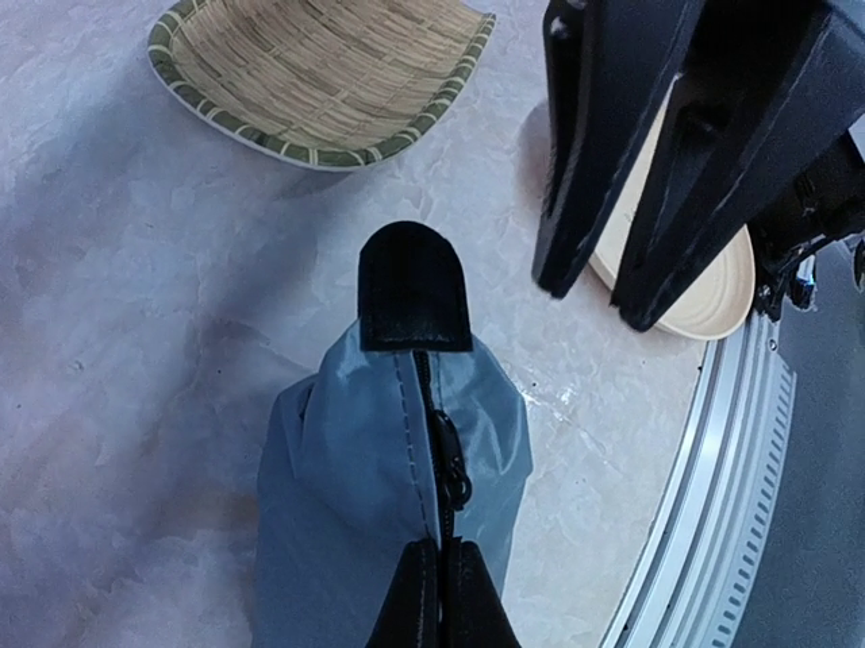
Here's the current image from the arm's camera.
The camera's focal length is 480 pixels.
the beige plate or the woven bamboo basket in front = woven bamboo basket
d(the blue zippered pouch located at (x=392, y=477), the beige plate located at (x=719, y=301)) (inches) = 12.6
